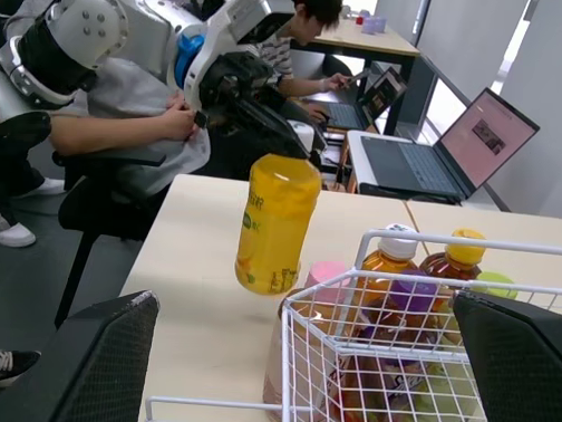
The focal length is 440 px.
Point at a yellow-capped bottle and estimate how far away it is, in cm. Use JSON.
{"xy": [284, 189], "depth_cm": 36.6}
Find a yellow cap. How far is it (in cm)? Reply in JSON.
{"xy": [467, 256], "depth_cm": 32.0}
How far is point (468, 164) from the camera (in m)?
1.072
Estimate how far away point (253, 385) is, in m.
0.422
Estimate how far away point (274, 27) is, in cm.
35.1
